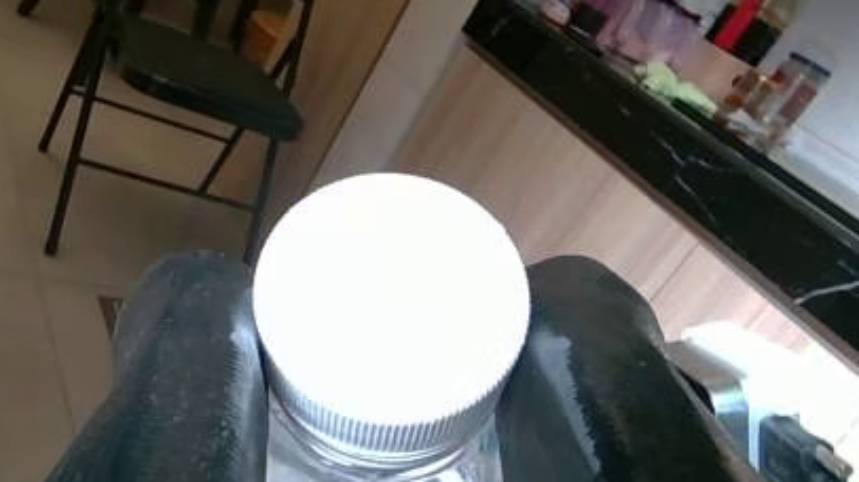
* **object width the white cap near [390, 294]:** 2.7 cm
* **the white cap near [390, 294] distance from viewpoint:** 8.7 cm
